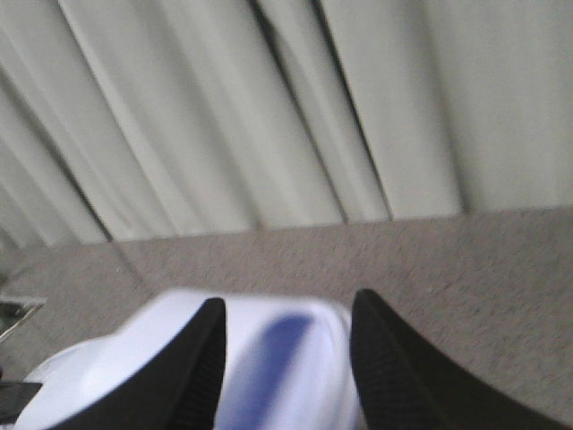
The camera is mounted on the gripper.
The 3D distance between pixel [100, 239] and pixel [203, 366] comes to 1017 millimetres.
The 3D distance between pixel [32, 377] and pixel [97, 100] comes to 546 millimetres.
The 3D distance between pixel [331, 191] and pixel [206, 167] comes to 218 millimetres.
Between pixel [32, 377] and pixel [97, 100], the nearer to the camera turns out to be pixel [32, 377].
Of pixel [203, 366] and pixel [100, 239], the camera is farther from pixel [100, 239].
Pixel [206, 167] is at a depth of 727 millimetres.
